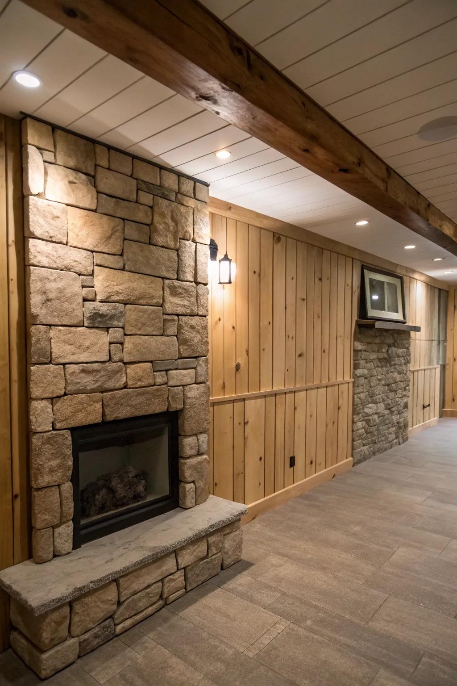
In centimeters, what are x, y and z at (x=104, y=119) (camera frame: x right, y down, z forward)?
(-58, -103, 200)

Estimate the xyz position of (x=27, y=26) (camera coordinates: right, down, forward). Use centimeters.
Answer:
(-65, -103, 140)

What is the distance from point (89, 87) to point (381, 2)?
1.12 m

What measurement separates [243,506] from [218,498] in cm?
21

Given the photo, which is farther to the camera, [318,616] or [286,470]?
[286,470]

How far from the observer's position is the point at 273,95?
1.62m

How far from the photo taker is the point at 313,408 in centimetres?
424

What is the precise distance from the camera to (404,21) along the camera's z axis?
139 centimetres

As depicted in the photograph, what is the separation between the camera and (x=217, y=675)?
5.94 feet

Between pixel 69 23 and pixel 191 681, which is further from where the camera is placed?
pixel 191 681

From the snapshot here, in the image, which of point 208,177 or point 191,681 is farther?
point 208,177

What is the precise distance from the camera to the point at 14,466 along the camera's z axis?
2043mm

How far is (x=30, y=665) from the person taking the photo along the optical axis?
1.87 meters

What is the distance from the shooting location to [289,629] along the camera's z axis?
6.93ft

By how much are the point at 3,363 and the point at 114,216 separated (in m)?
0.93

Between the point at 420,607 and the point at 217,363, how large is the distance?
1.89 m

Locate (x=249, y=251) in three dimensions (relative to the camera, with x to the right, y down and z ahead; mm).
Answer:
(166, -733, 3449)

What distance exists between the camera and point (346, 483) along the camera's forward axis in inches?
169

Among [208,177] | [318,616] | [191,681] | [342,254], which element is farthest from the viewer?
[342,254]

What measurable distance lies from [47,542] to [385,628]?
1.70 m

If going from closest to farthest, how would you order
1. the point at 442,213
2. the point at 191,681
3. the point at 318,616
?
the point at 191,681 → the point at 318,616 → the point at 442,213

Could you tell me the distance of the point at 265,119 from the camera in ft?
5.44

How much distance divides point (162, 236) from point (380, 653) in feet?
7.79
